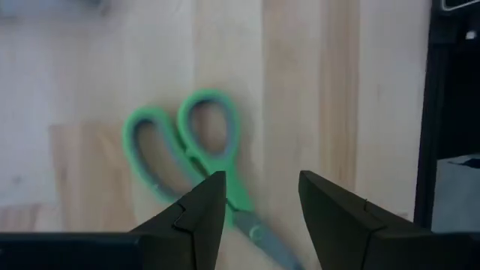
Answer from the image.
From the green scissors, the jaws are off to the right as seen in the photo.
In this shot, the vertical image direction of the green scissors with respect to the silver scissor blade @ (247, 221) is up.
